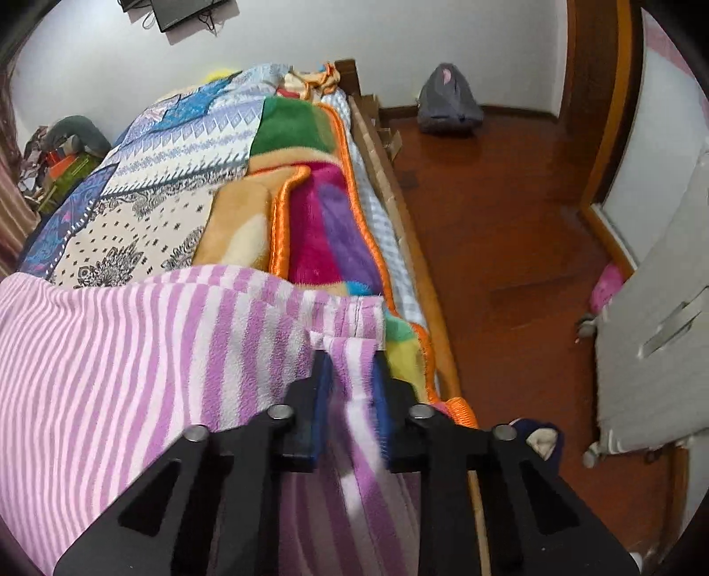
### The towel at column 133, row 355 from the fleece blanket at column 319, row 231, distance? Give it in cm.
14.2 cm

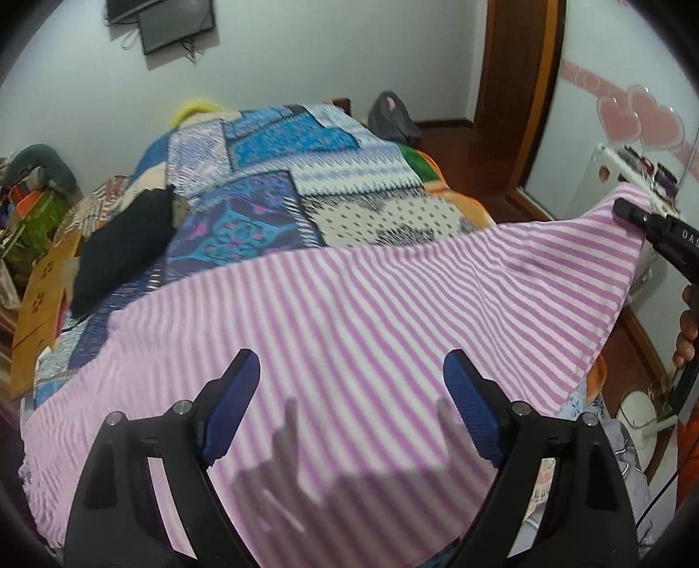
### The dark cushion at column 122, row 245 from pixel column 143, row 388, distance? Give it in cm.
29.4 cm

